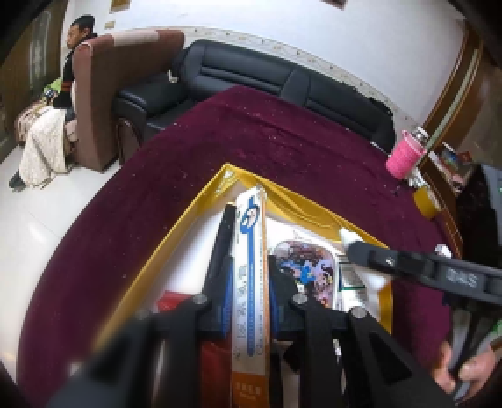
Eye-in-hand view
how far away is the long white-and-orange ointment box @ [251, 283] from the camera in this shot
roughly 9.2 cm
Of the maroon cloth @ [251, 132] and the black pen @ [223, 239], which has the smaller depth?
the black pen
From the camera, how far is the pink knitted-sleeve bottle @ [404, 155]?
roughly 41.2 cm
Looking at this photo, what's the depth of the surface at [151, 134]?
roughly 93.5 cm
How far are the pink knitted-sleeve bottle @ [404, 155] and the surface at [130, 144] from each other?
roughly 138.5 cm
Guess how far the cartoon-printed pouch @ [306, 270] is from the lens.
roughly 15.4 cm
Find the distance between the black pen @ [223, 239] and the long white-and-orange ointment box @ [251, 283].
roughly 8.5 cm
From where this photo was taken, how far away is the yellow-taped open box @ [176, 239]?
roughly 14.8 cm
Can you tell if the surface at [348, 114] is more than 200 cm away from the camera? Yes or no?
no
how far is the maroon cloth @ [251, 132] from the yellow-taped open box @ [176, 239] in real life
roughly 26.4 cm
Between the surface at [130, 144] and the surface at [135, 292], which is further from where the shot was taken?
the surface at [130, 144]
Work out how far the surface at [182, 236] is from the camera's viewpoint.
roughly 16.0 cm
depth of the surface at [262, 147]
roughly 31.8 cm
